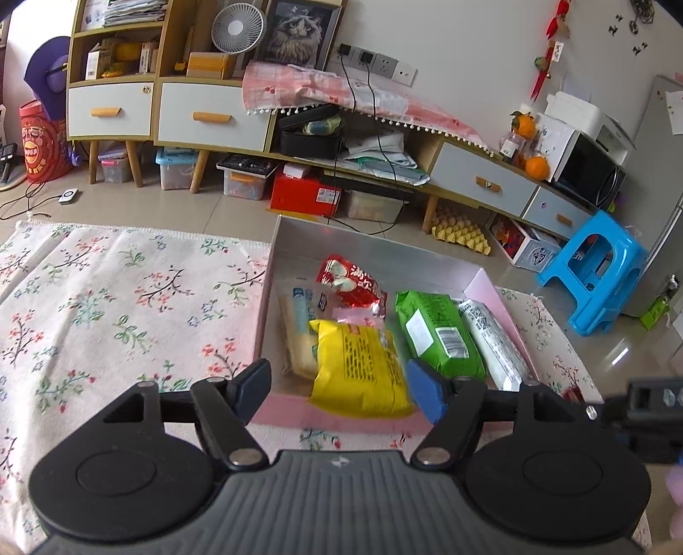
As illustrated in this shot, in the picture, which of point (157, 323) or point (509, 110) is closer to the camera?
point (157, 323)

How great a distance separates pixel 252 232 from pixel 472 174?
76.9cm

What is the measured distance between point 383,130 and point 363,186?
22.7 cm

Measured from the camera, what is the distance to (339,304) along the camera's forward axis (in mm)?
280

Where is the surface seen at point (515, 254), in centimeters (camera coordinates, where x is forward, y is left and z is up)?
(125.4, -78.3, 15.8)

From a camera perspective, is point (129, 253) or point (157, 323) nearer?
point (157, 323)

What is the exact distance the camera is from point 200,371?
0.209m

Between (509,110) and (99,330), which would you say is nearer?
(99,330)

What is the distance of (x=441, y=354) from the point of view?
237mm

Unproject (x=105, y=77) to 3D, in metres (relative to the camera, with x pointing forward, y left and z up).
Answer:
(0.634, 0.754, 0.687)

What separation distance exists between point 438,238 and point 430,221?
0.251 feet

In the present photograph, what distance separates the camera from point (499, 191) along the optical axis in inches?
41.34

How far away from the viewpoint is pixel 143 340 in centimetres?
20.9

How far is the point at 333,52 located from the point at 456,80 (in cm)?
49.4

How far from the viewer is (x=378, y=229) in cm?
110.7

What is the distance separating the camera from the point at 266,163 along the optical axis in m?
0.959

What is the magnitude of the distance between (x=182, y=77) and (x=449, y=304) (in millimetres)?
936

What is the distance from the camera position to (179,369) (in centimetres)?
20.3

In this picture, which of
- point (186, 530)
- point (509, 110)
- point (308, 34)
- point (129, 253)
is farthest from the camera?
point (509, 110)

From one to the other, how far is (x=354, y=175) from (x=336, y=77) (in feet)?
1.096

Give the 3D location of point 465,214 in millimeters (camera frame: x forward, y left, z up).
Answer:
(1387, -599, 359)

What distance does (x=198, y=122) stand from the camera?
797 mm

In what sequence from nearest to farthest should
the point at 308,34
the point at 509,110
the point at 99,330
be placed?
the point at 99,330 → the point at 308,34 → the point at 509,110
